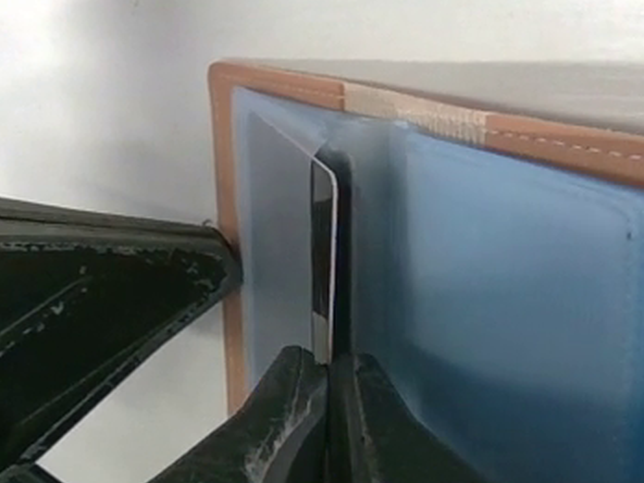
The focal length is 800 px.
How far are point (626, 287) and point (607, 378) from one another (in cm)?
1.4

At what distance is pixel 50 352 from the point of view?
18.7 cm

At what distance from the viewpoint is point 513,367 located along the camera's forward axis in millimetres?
128

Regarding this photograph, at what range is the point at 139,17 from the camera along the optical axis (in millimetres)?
230

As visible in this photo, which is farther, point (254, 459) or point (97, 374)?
point (97, 374)

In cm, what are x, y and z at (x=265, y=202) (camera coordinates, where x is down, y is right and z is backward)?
(-0.9, -1.3, -19.2)

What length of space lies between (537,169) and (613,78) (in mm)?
20

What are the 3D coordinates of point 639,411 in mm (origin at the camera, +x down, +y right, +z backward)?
(25, 46, -114)

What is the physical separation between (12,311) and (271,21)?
8.9 centimetres

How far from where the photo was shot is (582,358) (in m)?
0.119

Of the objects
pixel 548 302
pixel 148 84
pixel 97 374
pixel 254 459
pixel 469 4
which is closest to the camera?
pixel 254 459

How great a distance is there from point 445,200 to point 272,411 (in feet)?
0.166

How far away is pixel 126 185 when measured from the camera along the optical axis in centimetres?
25.7

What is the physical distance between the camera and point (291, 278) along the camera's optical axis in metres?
0.185

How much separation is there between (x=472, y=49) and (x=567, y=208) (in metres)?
0.042

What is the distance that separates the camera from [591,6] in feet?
0.423

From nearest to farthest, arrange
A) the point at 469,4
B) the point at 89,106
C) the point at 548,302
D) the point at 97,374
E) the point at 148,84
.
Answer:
the point at 548,302 → the point at 469,4 → the point at 97,374 → the point at 148,84 → the point at 89,106

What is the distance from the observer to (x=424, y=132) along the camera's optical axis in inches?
5.95

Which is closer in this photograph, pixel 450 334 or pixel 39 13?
pixel 450 334

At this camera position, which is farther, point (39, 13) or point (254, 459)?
point (39, 13)

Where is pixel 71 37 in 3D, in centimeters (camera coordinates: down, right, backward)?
(-6.6, -8.1, -26.3)

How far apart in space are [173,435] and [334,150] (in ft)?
0.490

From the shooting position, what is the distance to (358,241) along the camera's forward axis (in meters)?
0.156
